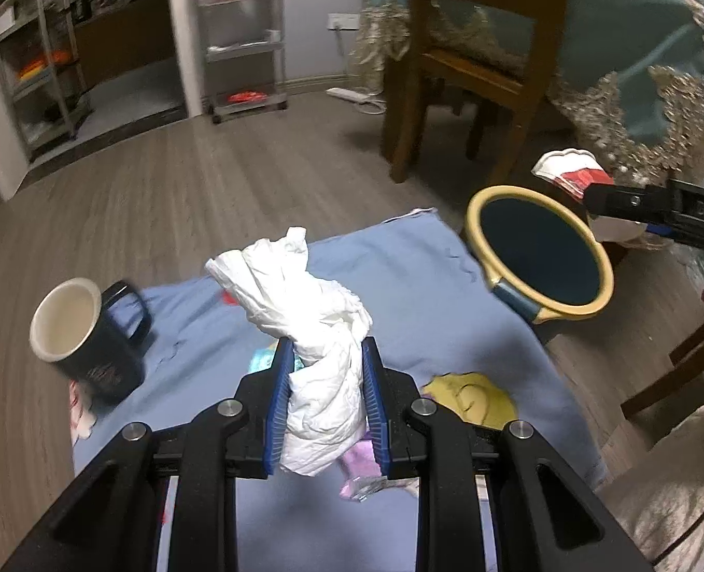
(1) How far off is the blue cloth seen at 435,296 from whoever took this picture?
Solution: 36.5 cm
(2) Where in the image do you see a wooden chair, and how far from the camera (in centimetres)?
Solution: 476,61, 54.2 cm
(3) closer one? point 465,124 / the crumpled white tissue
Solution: The crumpled white tissue
